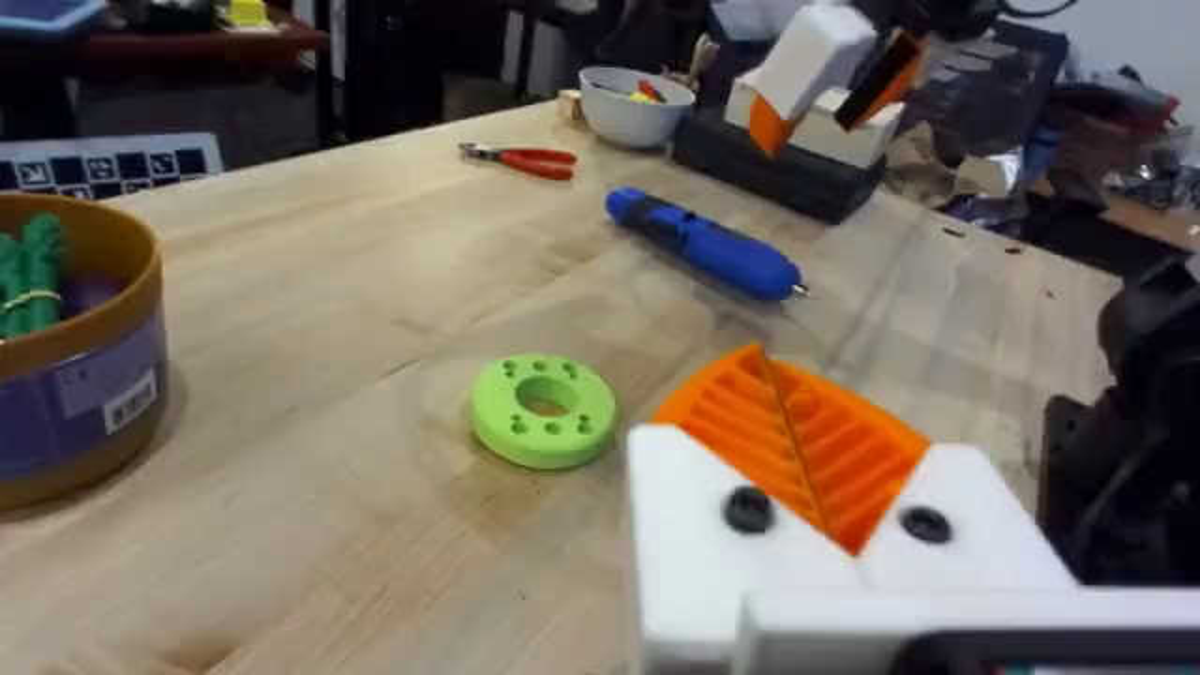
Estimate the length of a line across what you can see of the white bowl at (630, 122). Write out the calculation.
Actual size ≈ 12.5 cm
Edges: (582, 97), (679, 119)
Apparent size = √((679 − 582)² + (119 − 97)²) = 99 px
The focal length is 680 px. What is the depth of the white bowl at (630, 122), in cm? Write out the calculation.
Distance from the camera = focal length × actual size / apparent size = 680 × 12.5 / 99 = 85.9 cm
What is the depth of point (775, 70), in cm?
38.8
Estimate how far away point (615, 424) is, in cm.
43.4
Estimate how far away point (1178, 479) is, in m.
0.403
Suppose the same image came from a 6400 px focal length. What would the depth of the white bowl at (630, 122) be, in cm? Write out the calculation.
Distance from the camera = focal length × actual size / apparent size = 6400 × 12.5 / 99 = 808.1 cm
